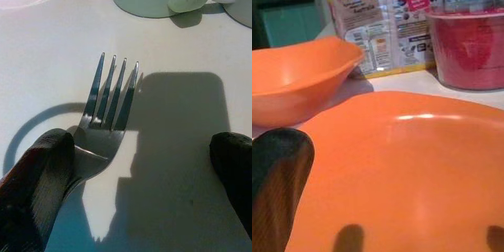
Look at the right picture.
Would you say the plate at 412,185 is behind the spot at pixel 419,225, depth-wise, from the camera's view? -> Yes.
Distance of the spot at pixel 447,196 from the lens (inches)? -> Roughly 8.5 in.
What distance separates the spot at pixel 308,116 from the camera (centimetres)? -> Roughly 33.8 cm.
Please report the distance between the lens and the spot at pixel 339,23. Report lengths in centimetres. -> Roughly 43.2 cm.
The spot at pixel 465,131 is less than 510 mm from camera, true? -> Yes.
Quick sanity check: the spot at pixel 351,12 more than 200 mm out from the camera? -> Yes.
